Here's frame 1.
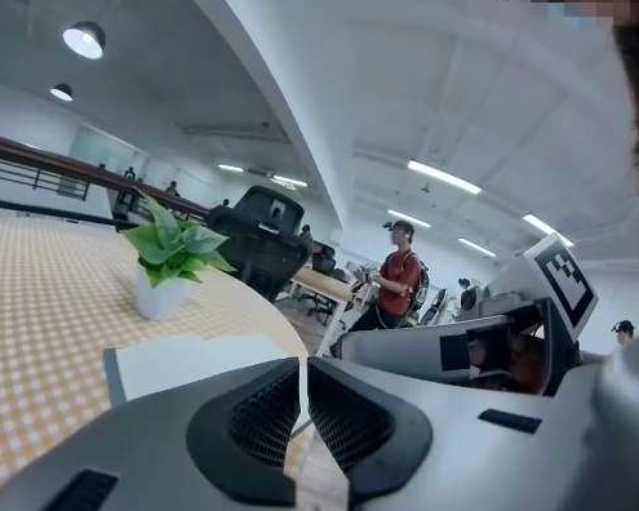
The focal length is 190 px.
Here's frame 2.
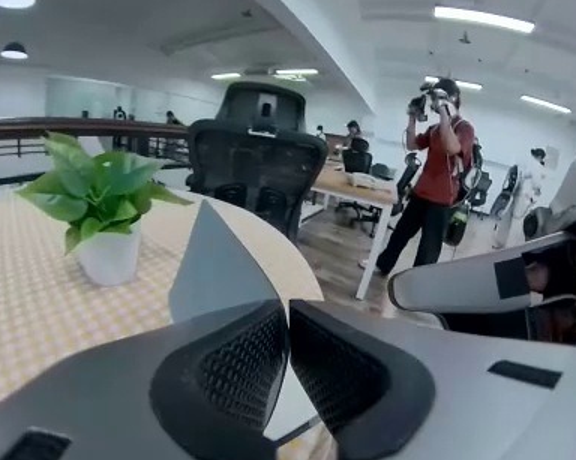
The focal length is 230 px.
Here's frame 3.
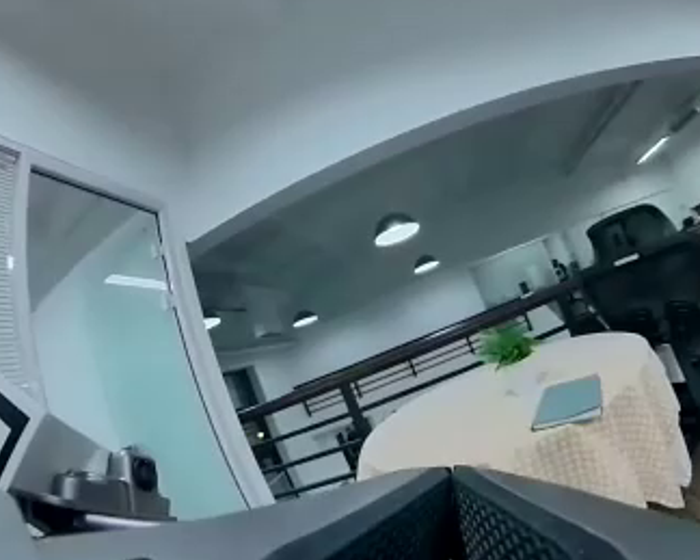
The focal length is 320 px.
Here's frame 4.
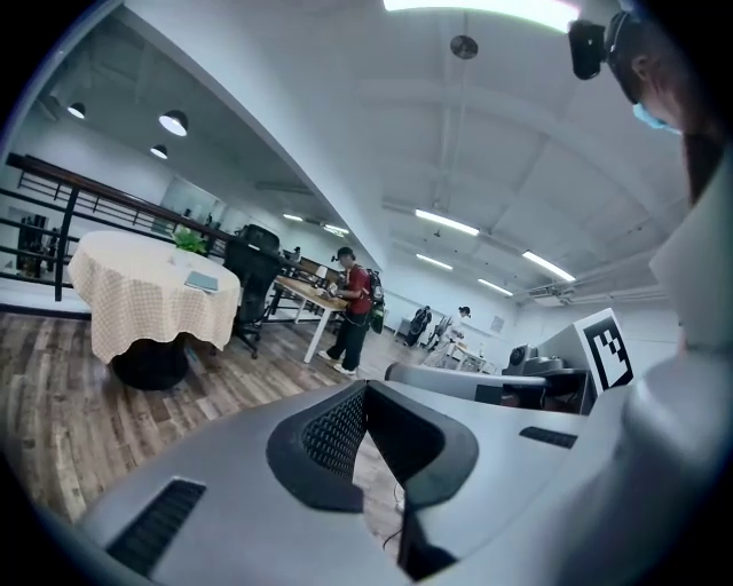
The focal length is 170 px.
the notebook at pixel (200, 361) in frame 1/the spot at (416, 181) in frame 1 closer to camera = The notebook at pixel (200, 361) in frame 1
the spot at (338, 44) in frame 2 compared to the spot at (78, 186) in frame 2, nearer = The spot at (78, 186) in frame 2
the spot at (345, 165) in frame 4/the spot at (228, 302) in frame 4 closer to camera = The spot at (228, 302) in frame 4
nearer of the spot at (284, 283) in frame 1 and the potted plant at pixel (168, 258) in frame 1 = The potted plant at pixel (168, 258) in frame 1
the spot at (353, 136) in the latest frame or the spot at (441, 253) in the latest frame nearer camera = The spot at (353, 136) in the latest frame
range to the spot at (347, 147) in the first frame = 3.71 m
